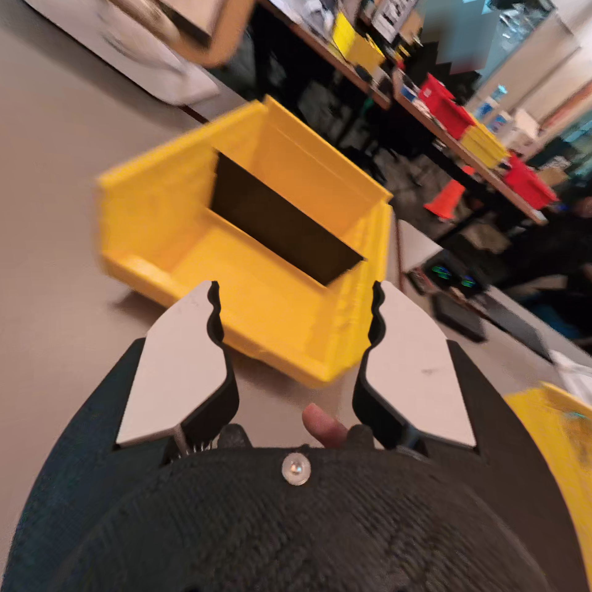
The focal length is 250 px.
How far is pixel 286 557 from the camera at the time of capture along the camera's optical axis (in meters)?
0.040

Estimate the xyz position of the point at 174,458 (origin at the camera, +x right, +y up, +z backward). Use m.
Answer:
(-0.029, -0.039, -0.059)

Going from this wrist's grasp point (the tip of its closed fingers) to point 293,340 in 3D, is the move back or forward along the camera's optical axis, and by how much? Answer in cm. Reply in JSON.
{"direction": "forward", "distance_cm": 13.6}

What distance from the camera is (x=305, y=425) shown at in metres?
0.222

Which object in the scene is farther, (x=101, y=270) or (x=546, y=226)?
(x=546, y=226)

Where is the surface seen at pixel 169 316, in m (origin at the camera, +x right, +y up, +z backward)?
(-0.049, -0.008, -0.097)

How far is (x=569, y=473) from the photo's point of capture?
26.2 cm

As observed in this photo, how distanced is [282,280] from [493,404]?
0.865ft

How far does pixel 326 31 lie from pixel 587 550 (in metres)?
2.034

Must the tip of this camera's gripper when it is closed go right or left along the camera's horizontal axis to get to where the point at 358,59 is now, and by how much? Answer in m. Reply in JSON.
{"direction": "right", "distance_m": 0.326}

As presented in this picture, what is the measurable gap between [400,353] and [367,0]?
3316 mm

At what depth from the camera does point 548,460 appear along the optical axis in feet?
0.921

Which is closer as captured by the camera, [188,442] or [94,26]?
[188,442]

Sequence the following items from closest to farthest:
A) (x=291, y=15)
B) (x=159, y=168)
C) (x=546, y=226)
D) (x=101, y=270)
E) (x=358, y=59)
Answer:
(x=159, y=168)
(x=101, y=270)
(x=291, y=15)
(x=358, y=59)
(x=546, y=226)

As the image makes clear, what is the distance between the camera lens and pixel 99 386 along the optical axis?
2.78 inches

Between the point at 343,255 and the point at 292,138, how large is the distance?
18.8 centimetres

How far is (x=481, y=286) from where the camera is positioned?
1.775 ft

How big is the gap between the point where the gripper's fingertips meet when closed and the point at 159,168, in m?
0.140

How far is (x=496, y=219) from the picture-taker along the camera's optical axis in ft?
10.593

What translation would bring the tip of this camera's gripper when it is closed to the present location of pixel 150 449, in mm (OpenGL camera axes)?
(-34, -43, 88)

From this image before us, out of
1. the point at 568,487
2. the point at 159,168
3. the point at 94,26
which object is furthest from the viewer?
the point at 94,26

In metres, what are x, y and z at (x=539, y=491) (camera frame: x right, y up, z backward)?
(0.049, -0.040, -0.050)

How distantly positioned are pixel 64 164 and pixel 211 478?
0.344 meters

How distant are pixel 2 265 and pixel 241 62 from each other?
9.861ft

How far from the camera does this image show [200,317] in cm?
9.7

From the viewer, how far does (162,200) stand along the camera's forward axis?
20.8 centimetres
